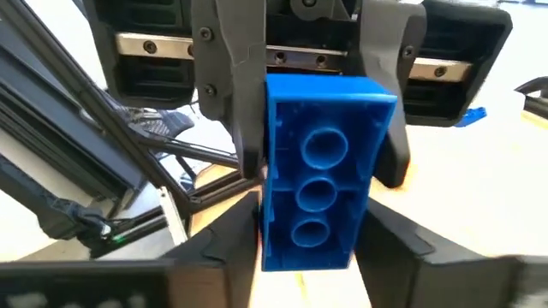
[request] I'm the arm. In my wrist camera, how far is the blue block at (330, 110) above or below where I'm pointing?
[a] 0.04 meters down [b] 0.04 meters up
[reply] b
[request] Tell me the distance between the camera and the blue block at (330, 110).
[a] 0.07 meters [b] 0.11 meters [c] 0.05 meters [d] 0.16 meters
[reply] a
